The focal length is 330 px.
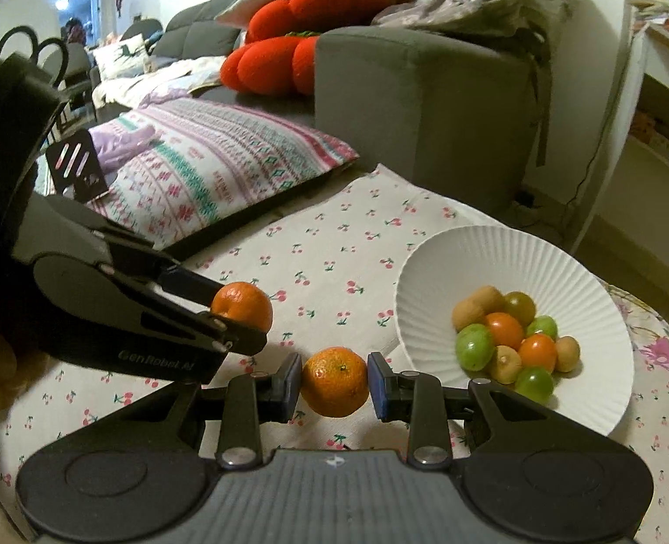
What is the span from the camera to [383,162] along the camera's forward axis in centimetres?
40.7

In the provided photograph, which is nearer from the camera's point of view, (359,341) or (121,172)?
(359,341)

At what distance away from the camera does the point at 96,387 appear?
19.7 cm

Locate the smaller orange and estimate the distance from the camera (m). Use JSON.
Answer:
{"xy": [335, 381], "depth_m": 0.134}

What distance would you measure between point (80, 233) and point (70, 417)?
17.2 cm

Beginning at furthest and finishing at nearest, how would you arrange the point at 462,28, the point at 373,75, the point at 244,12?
the point at 244,12 > the point at 462,28 > the point at 373,75

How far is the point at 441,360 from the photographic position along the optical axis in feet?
0.653

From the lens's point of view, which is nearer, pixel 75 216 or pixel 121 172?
pixel 75 216

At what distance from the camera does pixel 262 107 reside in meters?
0.540

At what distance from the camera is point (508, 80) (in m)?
0.439

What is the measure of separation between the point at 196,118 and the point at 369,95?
0.273 metres

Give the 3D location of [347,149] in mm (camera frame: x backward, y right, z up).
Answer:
(-398, 17, 157)

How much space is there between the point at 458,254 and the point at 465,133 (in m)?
0.254

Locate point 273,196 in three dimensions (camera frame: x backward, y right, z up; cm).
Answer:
(-36.2, -7.0, 8.7)

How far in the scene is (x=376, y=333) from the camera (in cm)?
24.6

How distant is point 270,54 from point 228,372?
0.508 metres

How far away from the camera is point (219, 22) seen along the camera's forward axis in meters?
0.569

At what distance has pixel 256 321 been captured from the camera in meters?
0.191
